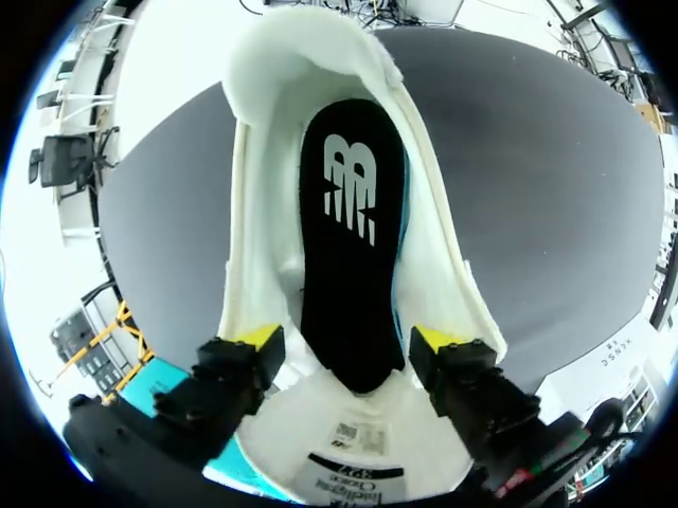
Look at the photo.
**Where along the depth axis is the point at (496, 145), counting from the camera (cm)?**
13

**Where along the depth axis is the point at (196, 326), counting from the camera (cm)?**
25

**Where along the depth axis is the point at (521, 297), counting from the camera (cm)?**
16

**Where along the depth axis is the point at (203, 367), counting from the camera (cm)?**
6

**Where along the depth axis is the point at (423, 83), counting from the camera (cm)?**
12

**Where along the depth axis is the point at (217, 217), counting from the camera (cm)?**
19

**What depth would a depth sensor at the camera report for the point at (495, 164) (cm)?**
13

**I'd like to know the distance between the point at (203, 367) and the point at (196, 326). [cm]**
25

